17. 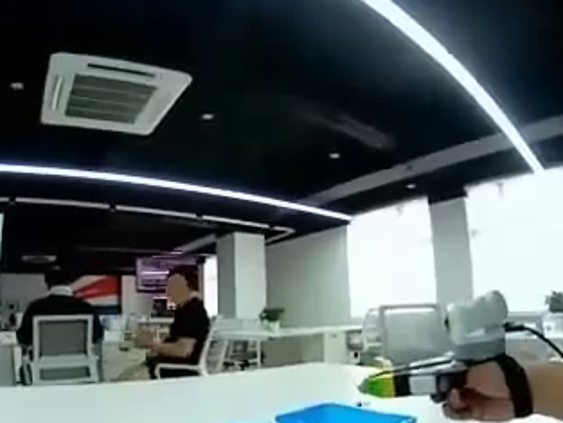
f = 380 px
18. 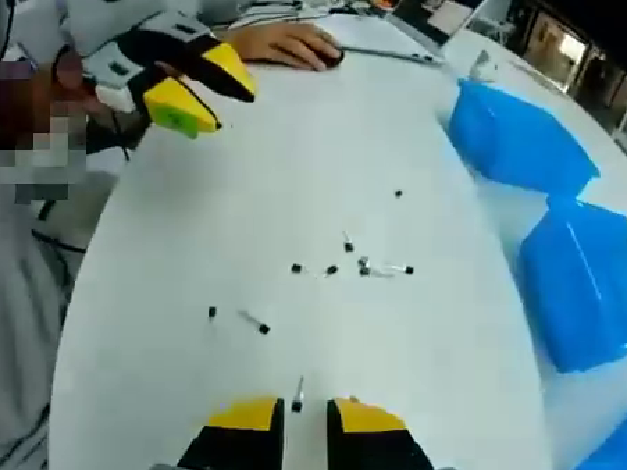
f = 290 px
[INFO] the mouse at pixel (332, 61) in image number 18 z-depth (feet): 1.1
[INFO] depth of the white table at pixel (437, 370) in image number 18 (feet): 0.4
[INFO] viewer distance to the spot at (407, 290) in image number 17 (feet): 15.2
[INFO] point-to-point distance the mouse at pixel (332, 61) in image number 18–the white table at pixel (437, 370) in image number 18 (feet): 1.2
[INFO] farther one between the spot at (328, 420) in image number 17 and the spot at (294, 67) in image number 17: spot at (294, 67) in image number 17
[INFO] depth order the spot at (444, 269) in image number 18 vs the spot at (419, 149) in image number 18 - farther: spot at (419, 149) in image number 18
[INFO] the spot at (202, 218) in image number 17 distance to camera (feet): 17.0
